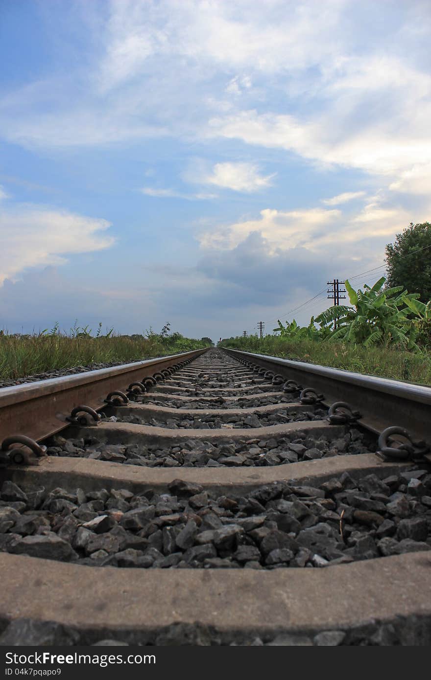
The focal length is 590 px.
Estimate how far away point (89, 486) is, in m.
1.212
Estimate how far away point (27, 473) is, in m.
1.233
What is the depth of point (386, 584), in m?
0.840
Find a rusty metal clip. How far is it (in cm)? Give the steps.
Position in the image: (400, 446)
Edge pixels: (378, 441), (428, 451)
Size in pixels = √((428 − 378)² + (451 − 441)²) = 51 px
Physical size ≈ 11.3 cm
Depth = focal length × physical size ÷ size in pixels = 590 × 11.3 ÷ 51 = 130.7 cm
